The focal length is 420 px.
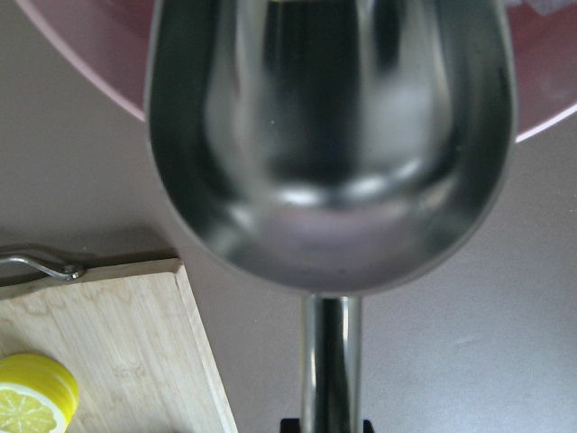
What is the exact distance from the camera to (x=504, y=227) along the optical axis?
0.797 feet

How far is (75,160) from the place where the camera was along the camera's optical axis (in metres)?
0.23

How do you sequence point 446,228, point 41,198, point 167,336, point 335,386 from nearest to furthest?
point 335,386
point 446,228
point 41,198
point 167,336

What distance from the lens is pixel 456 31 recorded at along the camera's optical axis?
11.6cm

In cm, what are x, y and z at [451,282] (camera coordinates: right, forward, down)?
(10.1, 26.0, 4.2)

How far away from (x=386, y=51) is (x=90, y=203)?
0.627 ft

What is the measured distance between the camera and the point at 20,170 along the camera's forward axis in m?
0.23

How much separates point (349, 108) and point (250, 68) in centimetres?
3.0

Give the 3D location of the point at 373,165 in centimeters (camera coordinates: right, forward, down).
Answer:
(2.4, 12.1, -1.4)

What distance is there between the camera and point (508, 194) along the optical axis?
233 mm

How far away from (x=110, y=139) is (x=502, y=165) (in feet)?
0.62

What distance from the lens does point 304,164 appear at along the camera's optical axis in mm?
120

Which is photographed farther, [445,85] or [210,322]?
[210,322]

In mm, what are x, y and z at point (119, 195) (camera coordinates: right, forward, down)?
(-97, 237, -11)

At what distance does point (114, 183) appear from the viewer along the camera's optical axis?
23.4cm

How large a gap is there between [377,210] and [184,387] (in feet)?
0.72

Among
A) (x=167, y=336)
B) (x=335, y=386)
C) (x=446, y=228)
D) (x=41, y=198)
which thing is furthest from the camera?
(x=167, y=336)

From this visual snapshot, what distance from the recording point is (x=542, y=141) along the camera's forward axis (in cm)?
21.9

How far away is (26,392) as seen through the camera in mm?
254

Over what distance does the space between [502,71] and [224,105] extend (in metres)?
0.08

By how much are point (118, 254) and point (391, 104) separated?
19.9 cm

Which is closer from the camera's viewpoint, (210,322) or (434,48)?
(434,48)
